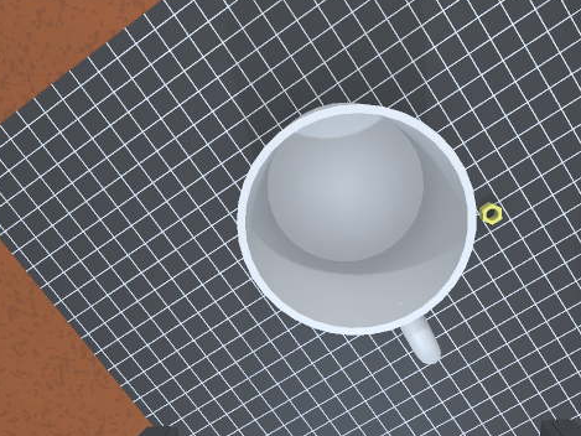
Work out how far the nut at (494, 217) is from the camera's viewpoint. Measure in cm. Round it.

24 centimeters

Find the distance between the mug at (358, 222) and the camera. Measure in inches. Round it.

9 inches

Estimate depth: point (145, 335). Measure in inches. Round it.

11 inches

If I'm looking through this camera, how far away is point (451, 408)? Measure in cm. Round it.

27 centimeters

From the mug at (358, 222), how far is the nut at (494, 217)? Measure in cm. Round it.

7 centimeters

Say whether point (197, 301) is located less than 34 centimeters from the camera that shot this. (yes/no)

yes

